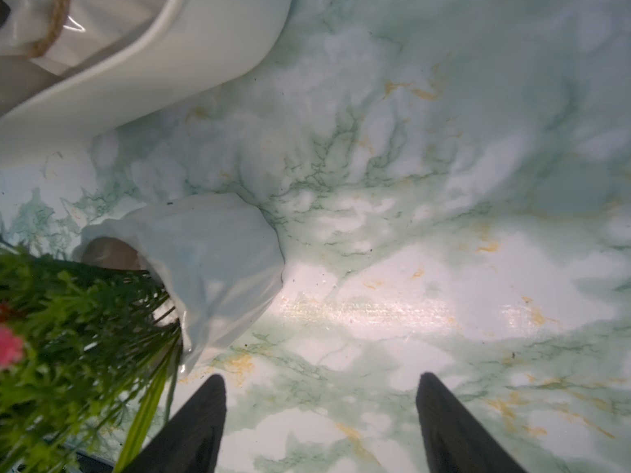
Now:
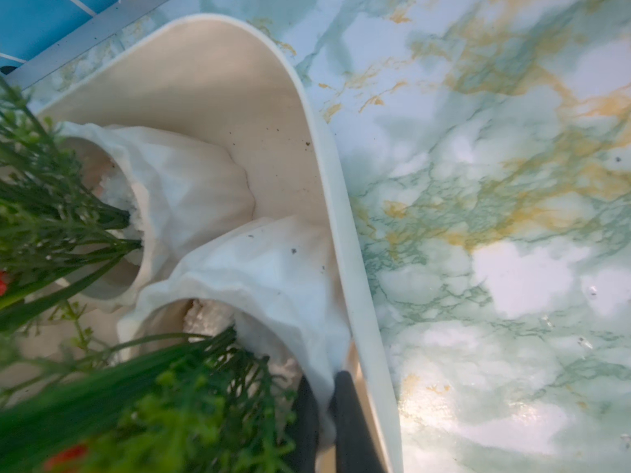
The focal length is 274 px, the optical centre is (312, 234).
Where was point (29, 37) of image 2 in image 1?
out of view
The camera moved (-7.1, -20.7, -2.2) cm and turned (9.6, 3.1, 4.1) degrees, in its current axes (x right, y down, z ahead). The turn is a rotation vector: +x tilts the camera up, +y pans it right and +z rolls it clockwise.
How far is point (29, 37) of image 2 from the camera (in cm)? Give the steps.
Match in image 1: out of view, so can't triangulate
Depth by eye ≈ 24.8 cm
